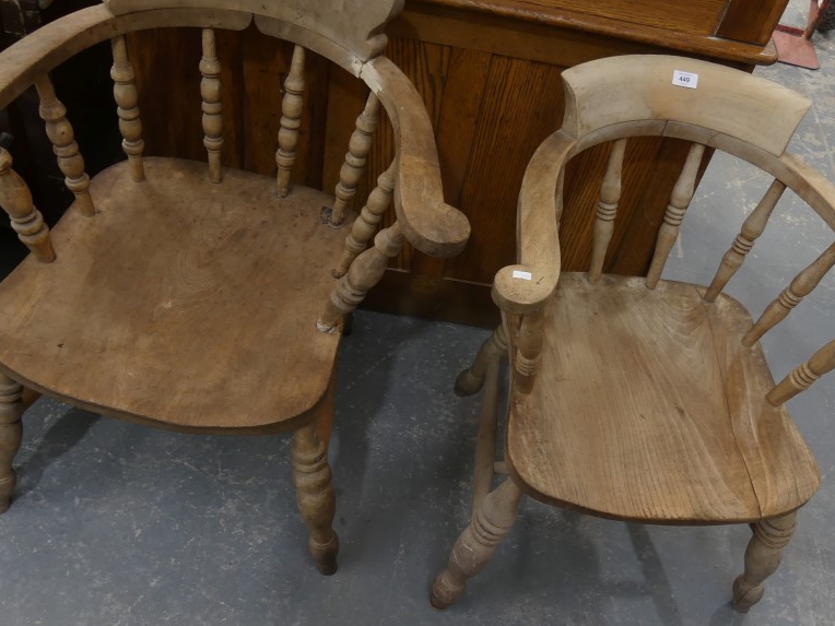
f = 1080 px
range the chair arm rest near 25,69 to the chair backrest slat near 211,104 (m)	0.27
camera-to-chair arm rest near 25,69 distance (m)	1.23
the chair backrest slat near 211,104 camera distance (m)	1.43
